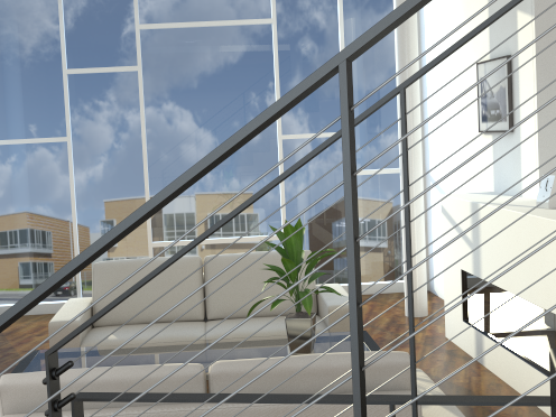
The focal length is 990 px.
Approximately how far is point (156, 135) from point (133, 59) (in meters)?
0.57

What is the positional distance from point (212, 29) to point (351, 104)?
6.45 m

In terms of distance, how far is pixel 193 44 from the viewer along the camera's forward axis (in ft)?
24.0

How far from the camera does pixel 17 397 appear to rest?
2.98 meters

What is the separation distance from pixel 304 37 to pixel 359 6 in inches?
18.6

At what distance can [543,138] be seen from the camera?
16.6 ft

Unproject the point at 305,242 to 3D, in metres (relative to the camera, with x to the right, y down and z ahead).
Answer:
(0.21, 0.26, 7.50)

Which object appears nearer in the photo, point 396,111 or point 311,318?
point 311,318

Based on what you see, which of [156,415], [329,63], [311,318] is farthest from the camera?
[311,318]

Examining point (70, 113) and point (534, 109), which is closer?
point (534, 109)

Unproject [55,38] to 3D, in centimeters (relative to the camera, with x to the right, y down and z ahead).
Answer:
(-163, -124, 722)

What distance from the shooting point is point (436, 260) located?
23.9ft

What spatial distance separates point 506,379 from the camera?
4801 mm

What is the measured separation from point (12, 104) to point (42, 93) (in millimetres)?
228

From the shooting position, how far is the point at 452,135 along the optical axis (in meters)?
6.67

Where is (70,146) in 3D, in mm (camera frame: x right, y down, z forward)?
(-1528, -457, 7261)

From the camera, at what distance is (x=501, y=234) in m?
4.75

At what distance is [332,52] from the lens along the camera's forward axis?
7.42 meters

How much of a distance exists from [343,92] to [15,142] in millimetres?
6559

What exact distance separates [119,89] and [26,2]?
0.91m

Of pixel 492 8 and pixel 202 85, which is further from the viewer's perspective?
pixel 202 85

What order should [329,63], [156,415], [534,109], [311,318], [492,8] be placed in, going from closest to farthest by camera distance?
1. [329,63]
2. [156,415]
3. [311,318]
4. [534,109]
5. [492,8]

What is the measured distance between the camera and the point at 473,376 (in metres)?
4.96
